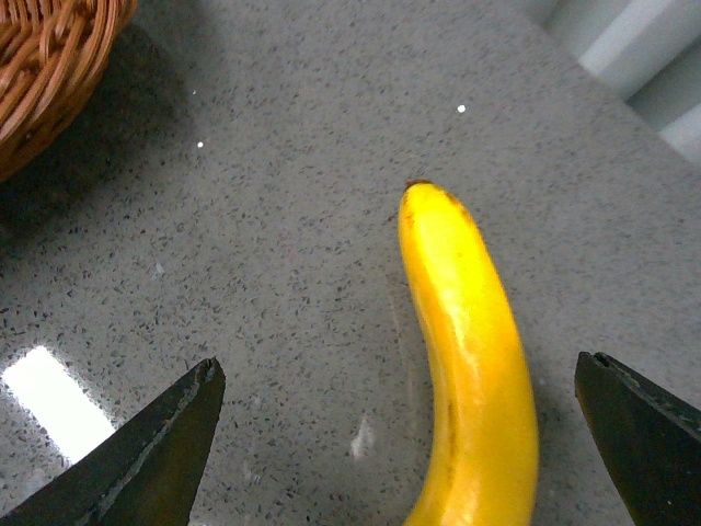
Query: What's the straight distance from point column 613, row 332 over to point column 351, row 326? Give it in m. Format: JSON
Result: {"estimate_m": 0.139}
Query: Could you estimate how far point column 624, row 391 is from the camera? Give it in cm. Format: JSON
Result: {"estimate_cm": 8.6}
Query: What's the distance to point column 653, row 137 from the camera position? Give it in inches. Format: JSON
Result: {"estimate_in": 10.9}
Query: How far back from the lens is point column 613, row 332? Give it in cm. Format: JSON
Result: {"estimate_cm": 22.6}
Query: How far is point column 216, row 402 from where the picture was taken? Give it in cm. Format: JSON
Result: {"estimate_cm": 9.7}
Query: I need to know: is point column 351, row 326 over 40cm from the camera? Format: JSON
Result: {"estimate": false}
